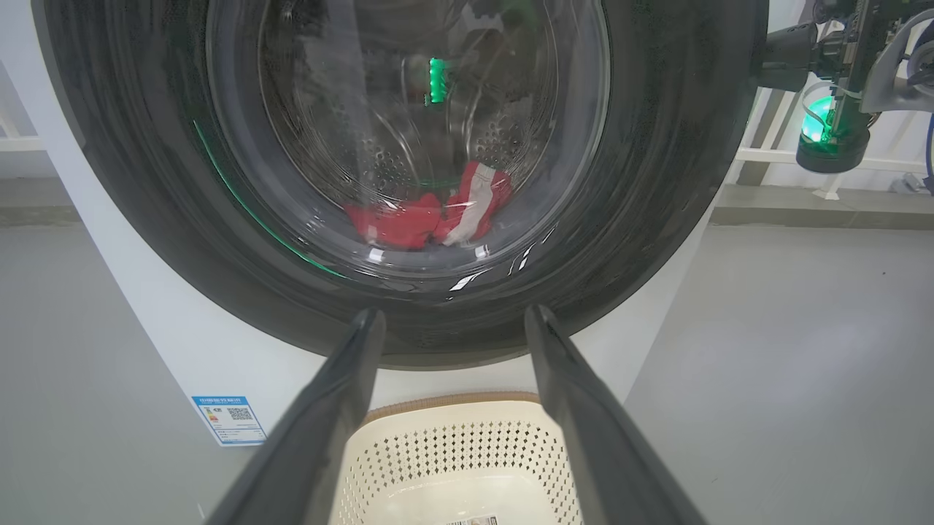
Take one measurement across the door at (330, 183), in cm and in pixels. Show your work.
Real size ≈ 45.4 cm
Opposite edges: (103, 183), (720, 183)
Size in pixels = 720 − 103 = 617 px
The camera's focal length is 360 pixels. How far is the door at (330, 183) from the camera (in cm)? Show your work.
Depth = focal length × real size ÷ size in pixels = 360 × 45.4 ÷ 617 = 26.5 cm
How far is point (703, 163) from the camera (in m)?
0.273
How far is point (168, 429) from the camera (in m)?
0.543
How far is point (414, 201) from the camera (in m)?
0.400
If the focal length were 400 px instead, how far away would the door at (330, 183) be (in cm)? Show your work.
Depth = focal length × real size ÷ size in pixels = 400 × 45.4 ÷ 617 = 29.4 cm
